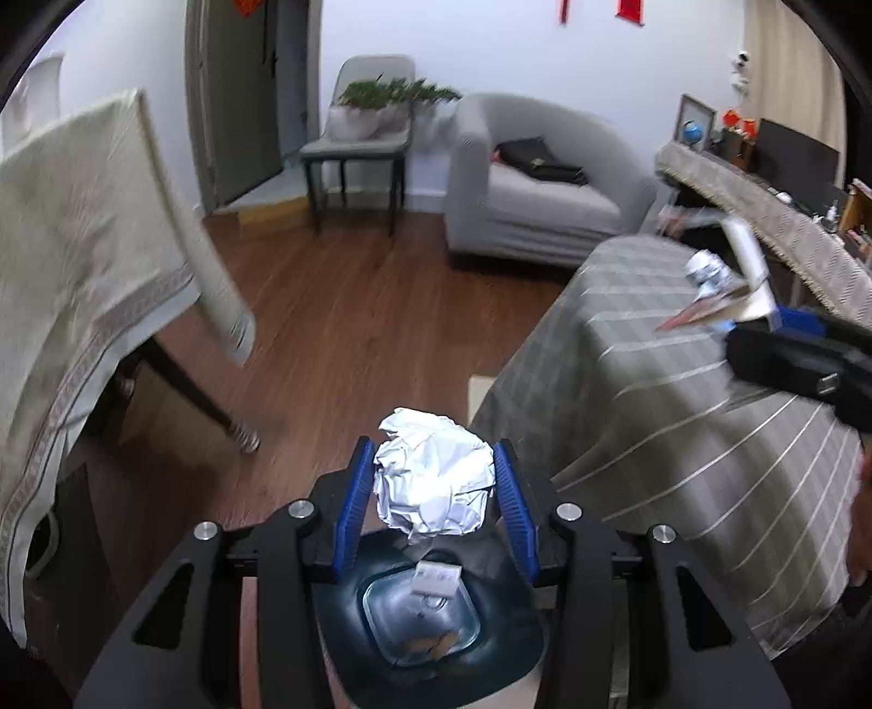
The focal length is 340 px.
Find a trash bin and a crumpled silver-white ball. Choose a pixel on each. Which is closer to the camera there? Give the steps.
Trash bin: at (513, 644), depth ~ 39.8 cm
Crumpled silver-white ball: at (434, 480), depth ~ 10.2 cm
Depths: 10.2 < 39.8
Closer: crumpled silver-white ball
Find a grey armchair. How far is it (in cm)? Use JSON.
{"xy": [545, 207], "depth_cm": 95.2}
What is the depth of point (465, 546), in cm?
50.4
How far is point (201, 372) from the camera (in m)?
0.808
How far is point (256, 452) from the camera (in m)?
0.667
